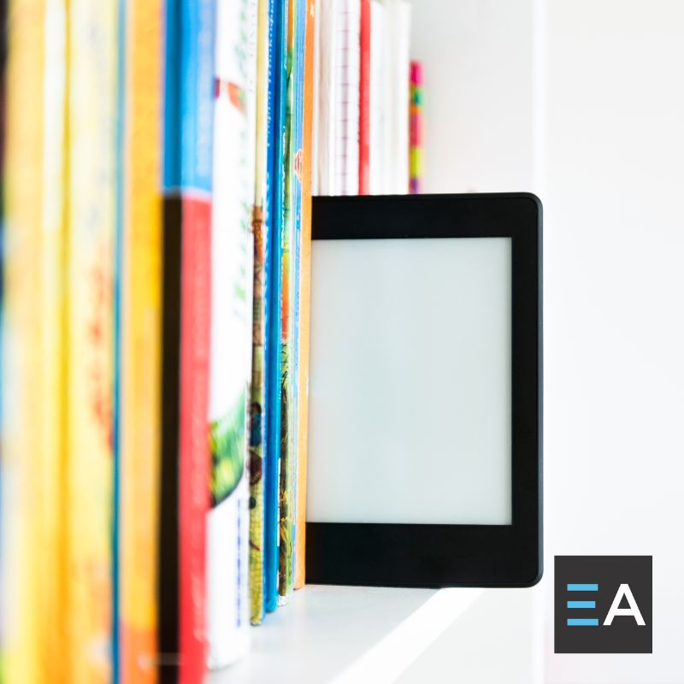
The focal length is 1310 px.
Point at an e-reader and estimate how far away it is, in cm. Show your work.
Pixel: (426, 392)
Endpoints: (422, 583), (429, 197)
Apparent size = sqrt((429 - 422)^2 + (583 - 197)^2) = 386 px
Physical size ≈ 16.2 cm
Distance = focal length * physical size / apparent size = 1310 * 16.2 / 386 = 55.0 cm
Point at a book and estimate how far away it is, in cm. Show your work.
Pixel: (415, 128)
Endpoints: (415, 61), (415, 193)
Apparent size = 193 - 61 = 132 px
Physical size ≈ 8.1 cm
Distance = focal length * physical size / apparent size = 1310 * 8.1 / 132 = 80.4 cm
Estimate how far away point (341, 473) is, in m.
0.55
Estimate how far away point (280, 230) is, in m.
0.51
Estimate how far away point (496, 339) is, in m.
0.55
